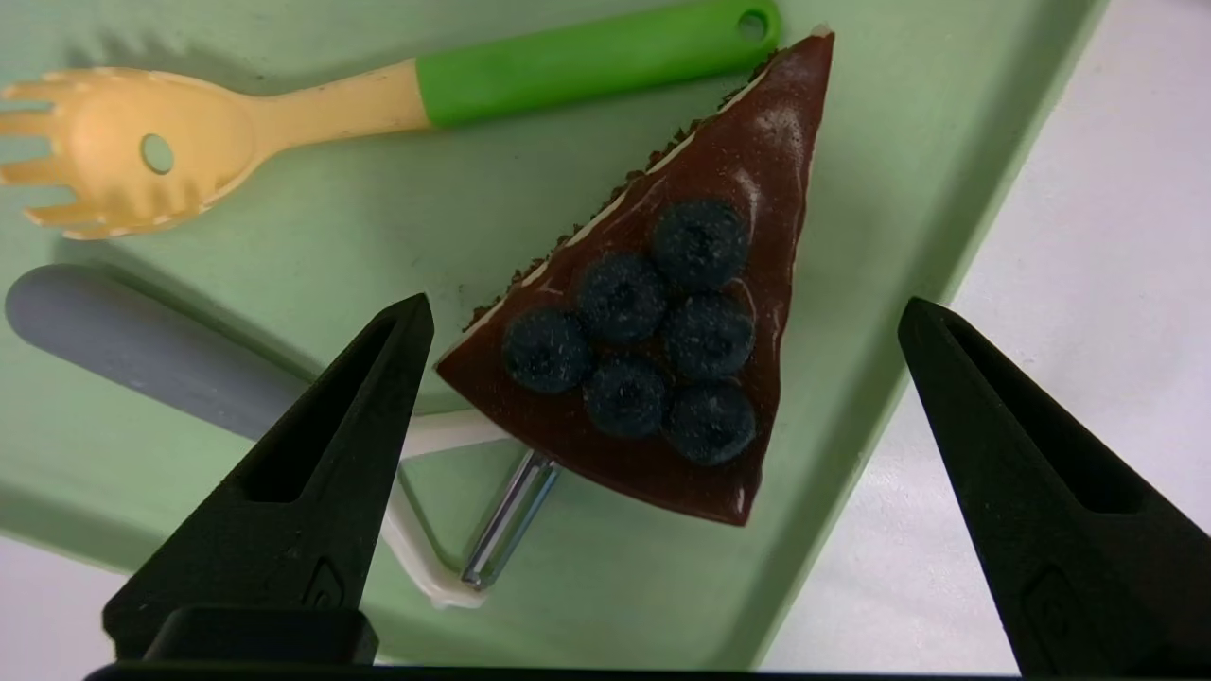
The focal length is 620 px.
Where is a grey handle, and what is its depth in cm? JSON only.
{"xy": [78, 315], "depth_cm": 14.9}
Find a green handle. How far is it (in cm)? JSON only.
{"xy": [687, 41], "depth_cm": 12.5}
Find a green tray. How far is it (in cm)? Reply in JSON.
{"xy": [372, 220], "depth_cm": 15.5}
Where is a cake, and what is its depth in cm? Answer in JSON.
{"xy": [616, 360], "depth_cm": 10.9}
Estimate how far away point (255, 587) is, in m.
0.062
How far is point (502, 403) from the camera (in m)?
0.118
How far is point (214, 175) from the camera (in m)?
0.145
